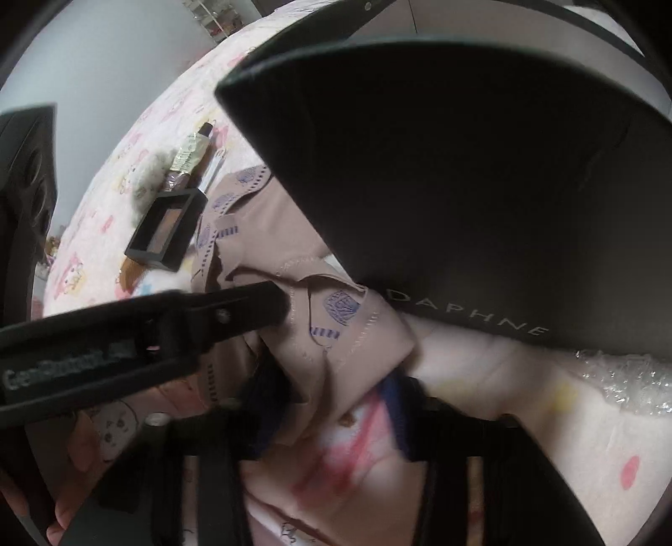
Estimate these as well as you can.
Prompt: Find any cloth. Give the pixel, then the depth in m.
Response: [319, 294], 0.114 m

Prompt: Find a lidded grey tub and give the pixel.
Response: not in this picture

